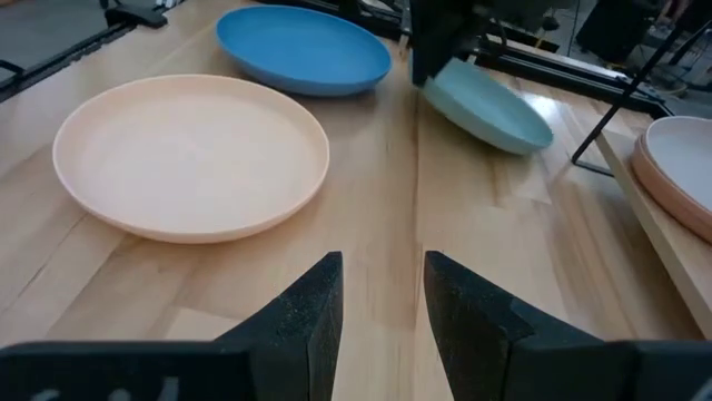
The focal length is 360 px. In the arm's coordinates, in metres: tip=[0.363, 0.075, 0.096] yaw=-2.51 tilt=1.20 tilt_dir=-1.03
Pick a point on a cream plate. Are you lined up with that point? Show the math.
Cream plate: pixel (191, 152)
Spot straight below the gripper: (328, 393)
Error right in the image ≈ -0.115 m
Error up in the image ≈ 0.157 m
Image right, in the arm's axes = (cos(yaw), sin(yaw)) = (cos(-2.51), sin(-2.51)) = (-0.807, -0.590)
Image up, in the arm's axes = (-sin(yaw), cos(yaw)) = (0.590, -0.807)
Move = error right × image right + error up × image up = -0.115 × (-0.807, -0.590) + 0.157 × (0.590, -0.807) = (0.185, -0.059) m
New position = tip + move = (0.363, 0.075) + (0.185, -0.059) = (0.548, 0.016) m
Length of the move = √(0.185² + (-0.059)²) = 0.194 m
Lined up (within 0.02 m)? 0.194 ≥ 0.02, so no
